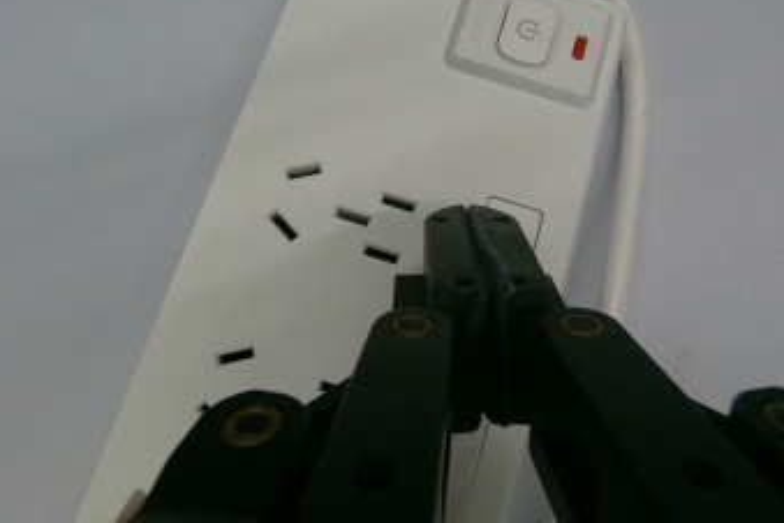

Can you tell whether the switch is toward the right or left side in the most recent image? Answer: Right.
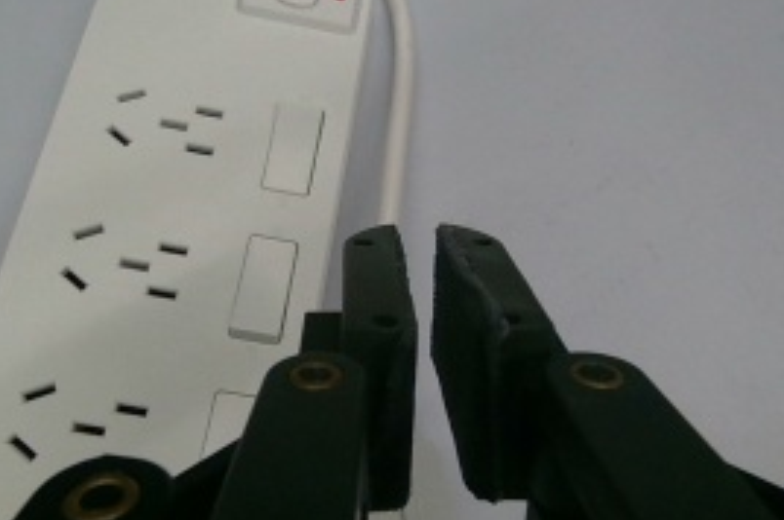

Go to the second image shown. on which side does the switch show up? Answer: Left.
